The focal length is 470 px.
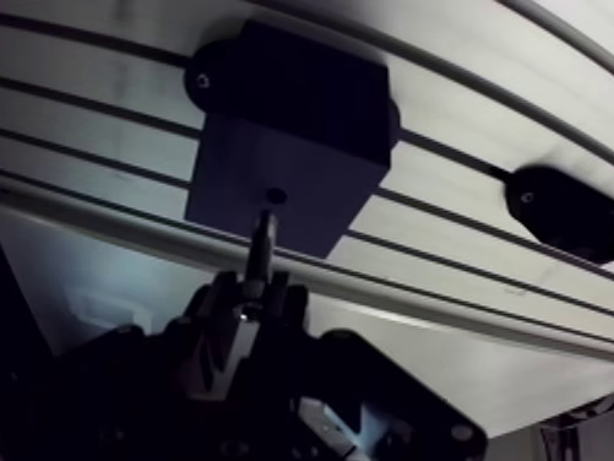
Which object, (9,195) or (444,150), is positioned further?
(9,195)

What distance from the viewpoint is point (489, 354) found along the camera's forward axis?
1.516ft

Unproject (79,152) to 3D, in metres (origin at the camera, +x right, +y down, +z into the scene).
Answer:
(-0.161, -0.055, 0.300)

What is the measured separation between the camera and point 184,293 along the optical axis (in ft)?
1.36

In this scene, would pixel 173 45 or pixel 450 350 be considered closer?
pixel 173 45

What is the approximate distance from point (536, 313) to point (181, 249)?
326 mm

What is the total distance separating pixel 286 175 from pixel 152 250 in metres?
0.21

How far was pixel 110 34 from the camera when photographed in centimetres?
21.8

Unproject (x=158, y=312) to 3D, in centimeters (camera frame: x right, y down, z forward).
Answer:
(-15.1, 8.2, 45.7)

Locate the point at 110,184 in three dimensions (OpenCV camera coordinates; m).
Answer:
(-0.143, -0.034, 0.320)

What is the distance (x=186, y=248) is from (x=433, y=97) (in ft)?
0.76

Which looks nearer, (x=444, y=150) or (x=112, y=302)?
(x=444, y=150)

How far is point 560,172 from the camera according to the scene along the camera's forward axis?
259mm

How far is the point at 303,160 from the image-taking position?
183mm

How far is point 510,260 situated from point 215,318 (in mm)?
271

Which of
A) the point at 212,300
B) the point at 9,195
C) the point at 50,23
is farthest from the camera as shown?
the point at 9,195

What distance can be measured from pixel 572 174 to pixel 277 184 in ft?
0.62

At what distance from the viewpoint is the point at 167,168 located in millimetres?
301

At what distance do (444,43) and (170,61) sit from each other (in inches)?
5.57

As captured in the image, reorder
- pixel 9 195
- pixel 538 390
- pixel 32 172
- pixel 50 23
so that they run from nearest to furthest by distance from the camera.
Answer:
1. pixel 50 23
2. pixel 32 172
3. pixel 9 195
4. pixel 538 390

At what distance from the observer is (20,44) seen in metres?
0.22

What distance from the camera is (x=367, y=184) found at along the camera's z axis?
191 mm

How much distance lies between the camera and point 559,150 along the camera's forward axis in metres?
0.25
